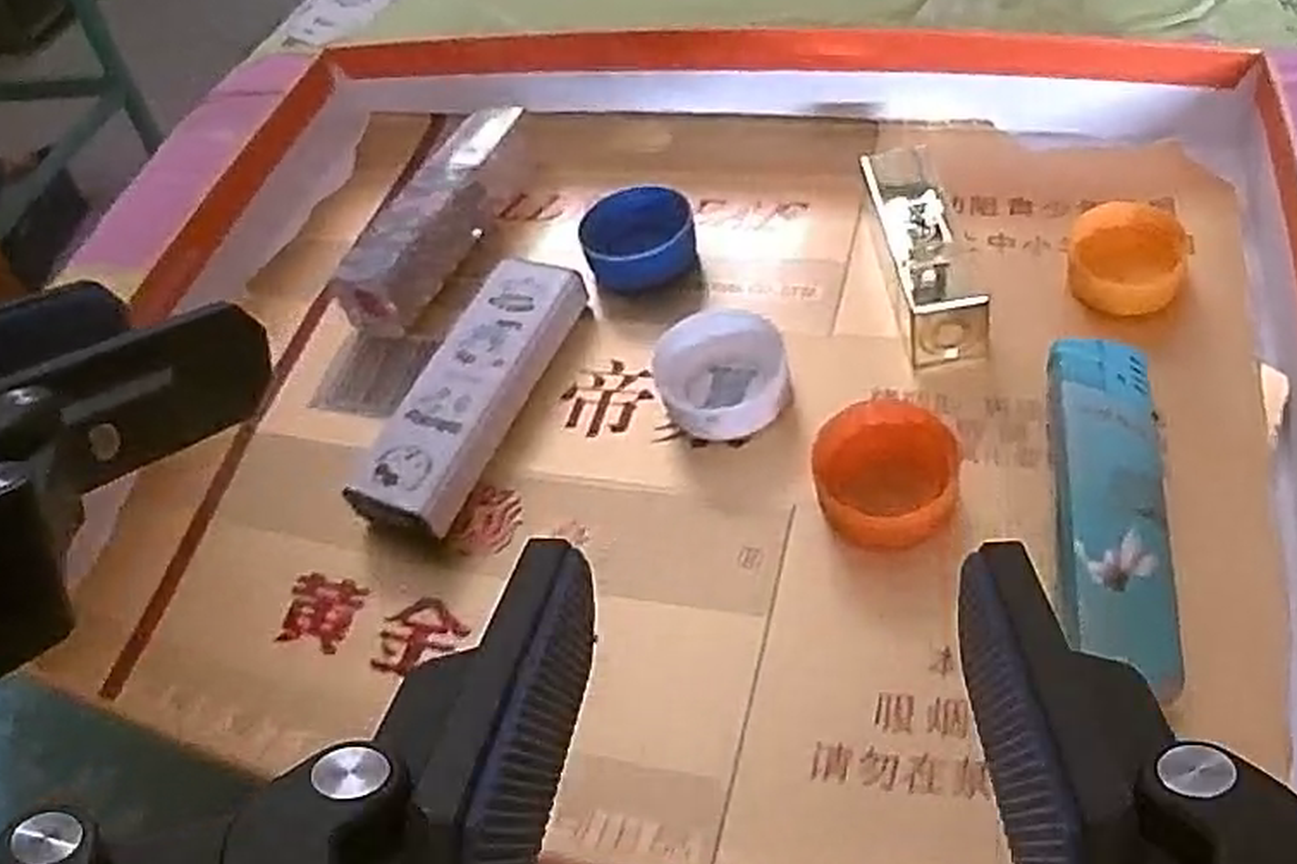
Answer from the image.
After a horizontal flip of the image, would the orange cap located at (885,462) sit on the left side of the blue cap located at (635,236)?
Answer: yes
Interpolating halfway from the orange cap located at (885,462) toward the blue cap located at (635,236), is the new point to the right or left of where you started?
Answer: left
